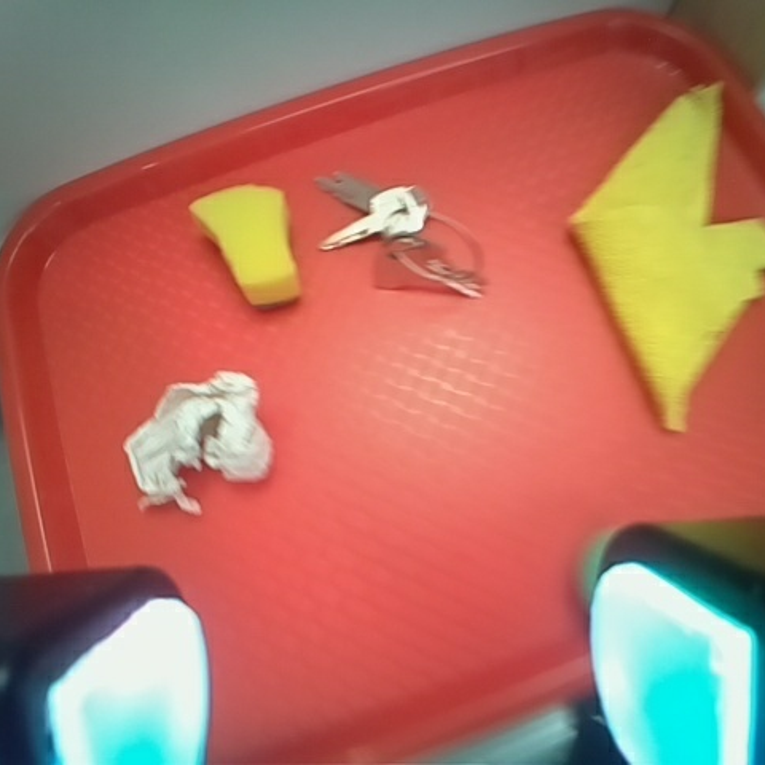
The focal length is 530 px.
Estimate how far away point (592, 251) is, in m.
0.247
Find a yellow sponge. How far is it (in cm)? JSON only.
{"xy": [244, 219], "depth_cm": 23.4}
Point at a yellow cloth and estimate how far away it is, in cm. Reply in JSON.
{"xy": [679, 278], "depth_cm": 22.9}
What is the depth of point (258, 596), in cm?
22.2
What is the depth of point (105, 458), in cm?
23.6
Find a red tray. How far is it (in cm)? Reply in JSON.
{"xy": [383, 590], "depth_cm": 22.2}
